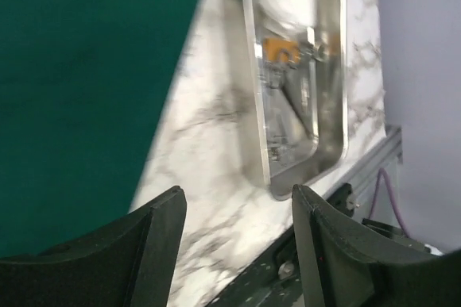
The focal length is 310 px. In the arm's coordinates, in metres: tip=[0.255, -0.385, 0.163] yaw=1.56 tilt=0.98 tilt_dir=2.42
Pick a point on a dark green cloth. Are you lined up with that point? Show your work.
Dark green cloth: pixel (92, 29)
Going straight down, the gripper lands at: (118, 152)
Error right in the image ≈ -0.012 m
Error up in the image ≈ 0.092 m
Image right, in the arm's axes = (cos(yaw), sin(yaw)) = (cos(1.56), sin(1.56)) = (0.011, 1.000)
Image up, in the arm's axes = (-sin(yaw), cos(yaw)) = (-1.000, 0.011)
Move = error right × image right + error up × image up = -0.012 × (0.011, 1.000) + 0.092 × (-1.000, 0.011) = (-0.092, -0.011) m
Target = tip + move = (0.255, -0.385) + (-0.092, -0.011) = (0.163, -0.396) m
Distance to move = √((-0.092)² + (-0.011)²) = 0.093 m
Lined up (within 0.02 m)? 0.093 ≥ 0.02, so no
